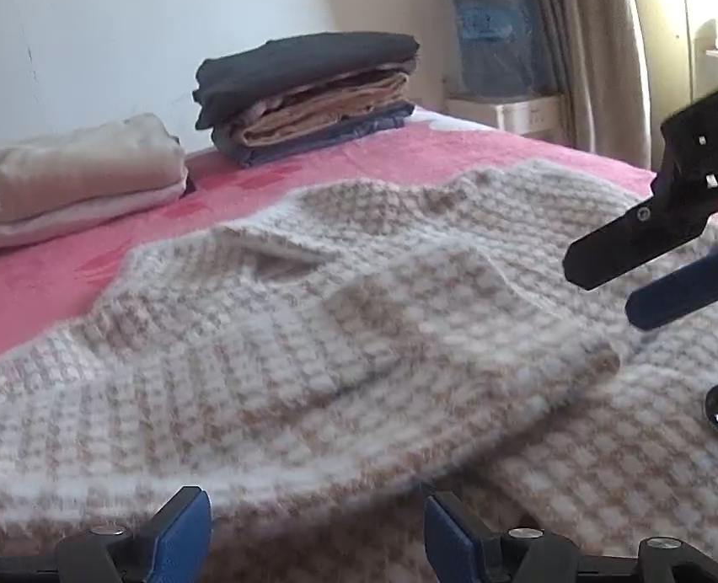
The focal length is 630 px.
Query: need distance the spot at 305,14 to the spot at 469,80
Answer in centimetres.
Result: About 48.7 centimeters.
Query: How far is the spot at 469,80 from me, looking through this camera (centimetres)?
Result: Roughly 170.4 centimeters from the viewpoint.
Query: Work out whether the spot at 141,304 or the spot at 708,538 is the more distant one.
Result: The spot at 141,304 is further away.
Query: Can you estimate how far the spot at 199,157 is from the spot at 708,538 (centimetres)?
Result: About 79.4 centimeters, straight-line.
Query: Who's farther from the camera here, the spot at 693,422 or the spot at 199,157?
Result: That's the spot at 199,157.
Query: Camera distance of the spot at 55,292 (centimetres)?
Result: Roughly 48.1 centimeters.
Query: distance camera the spot at 305,14
Answer in centimetres.
Result: About 158.4 centimeters.
